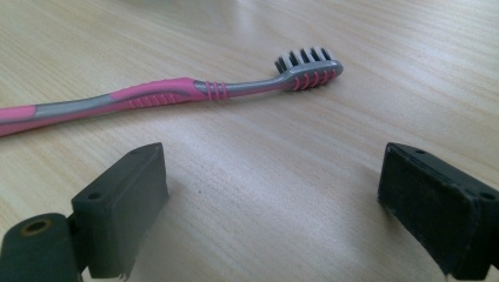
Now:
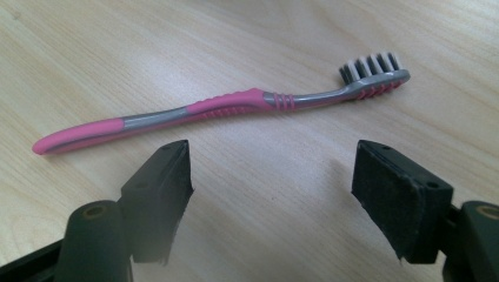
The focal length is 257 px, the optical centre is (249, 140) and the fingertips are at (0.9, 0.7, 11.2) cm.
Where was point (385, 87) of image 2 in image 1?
[319, 77]
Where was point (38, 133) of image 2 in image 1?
out of view
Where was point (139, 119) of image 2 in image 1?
[54, 107]
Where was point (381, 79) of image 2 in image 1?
[314, 67]
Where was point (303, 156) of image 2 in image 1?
[243, 149]
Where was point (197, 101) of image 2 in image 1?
[122, 88]
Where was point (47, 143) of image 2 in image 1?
out of view
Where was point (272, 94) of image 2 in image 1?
[203, 83]
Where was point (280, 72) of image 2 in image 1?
[218, 68]
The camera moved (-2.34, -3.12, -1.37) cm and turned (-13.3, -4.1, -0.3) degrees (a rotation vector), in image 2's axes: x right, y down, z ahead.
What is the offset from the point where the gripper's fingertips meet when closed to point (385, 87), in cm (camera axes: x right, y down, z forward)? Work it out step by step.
In image 1: (319, 77)
Lens distortion: small
Corrected for the turn = (319, 77) rotated by (13.3, 4.1, 0.3) degrees = (347, 7)
Shift in y = 7 - 87 = -80 px
Pixels from centre = 7 - 140 = -133 px
Depth = (focal length * move down - pixels from centre * move ahead) / shift = (257 * (-3.12) - (-133) * (-1.37)) / (-80) = (-801.84 - 182.21) / (-80) = -984.05 / (-80) = 12.3 cm
Right of the camera = (x - centre x) * depth / focal length = (385 - 249) * 12.3 / 257 = 6.5 cm
Down from the camera = (y - centre y) * depth / focal length = (87 - 140) * 12.3 / 257 = -2.5 cm
From the fingertips = (right, down, depth) - fingertips = (6.5, -2.5, 12.3) - (0.9, 0.7, 11.2) = (5.6, -3.2, 1.1) cm
Would closing now pinch that exact spot? no
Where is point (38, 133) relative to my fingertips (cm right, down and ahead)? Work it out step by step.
In image 1: out of view, so can't triangulate
Depth by eye ~ 13.8 cm
Right of the camera ~ -11.5 cm
Down from the camera ~ -0.4 cm
From the fingertips = (right, down, depth) - fingertips = (-11.5, -0.4, 13.8) - (0.9, 0.7, 11.2) = (-12.4, -1.1, 2.6) cm
Would closing now pinch that exact spot? no
